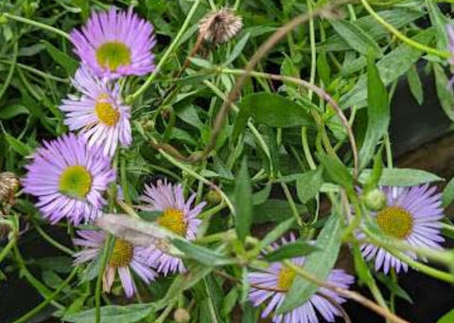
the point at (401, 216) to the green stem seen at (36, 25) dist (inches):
7.1
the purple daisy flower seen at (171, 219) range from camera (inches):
21.8
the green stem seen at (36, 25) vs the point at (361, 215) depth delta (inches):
4.7
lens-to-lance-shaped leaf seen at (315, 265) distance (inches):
19.8
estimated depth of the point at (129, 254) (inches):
22.4
